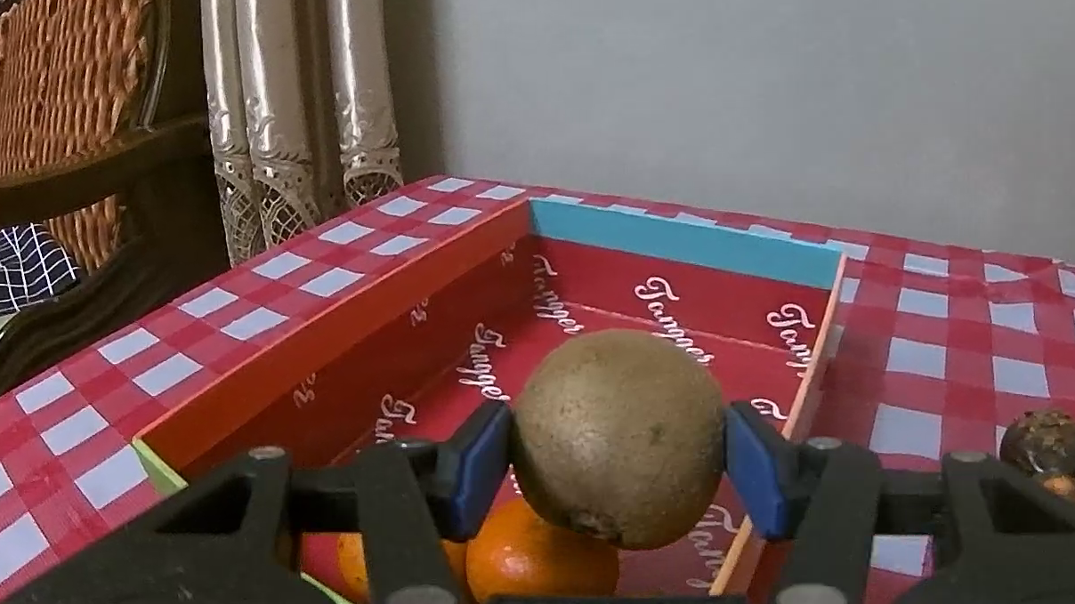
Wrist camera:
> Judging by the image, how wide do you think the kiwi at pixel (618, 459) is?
Somewhere near 1.5 inches.
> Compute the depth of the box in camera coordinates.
Estimated at 11.9 inches.
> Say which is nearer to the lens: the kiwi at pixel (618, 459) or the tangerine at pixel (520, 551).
Should be the kiwi.
